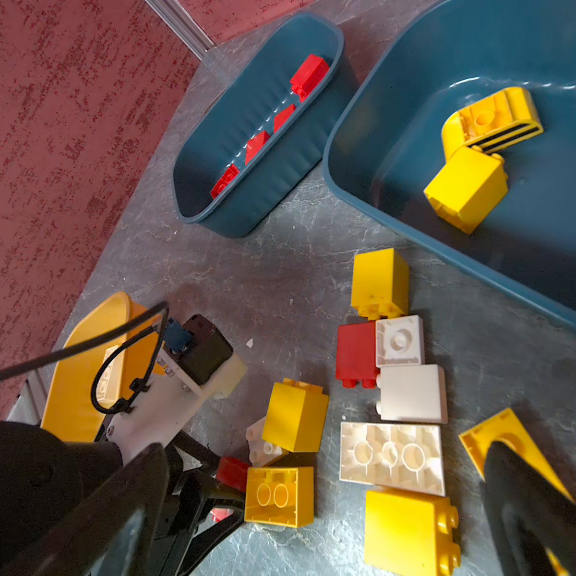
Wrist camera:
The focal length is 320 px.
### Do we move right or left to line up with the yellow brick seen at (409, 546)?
Right

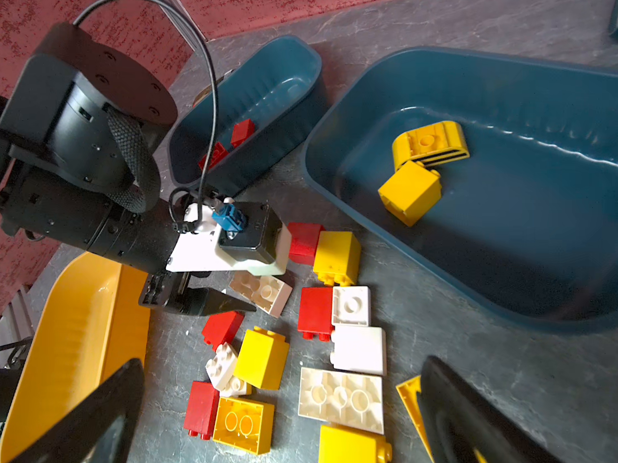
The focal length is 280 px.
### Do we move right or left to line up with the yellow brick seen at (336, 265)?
Right

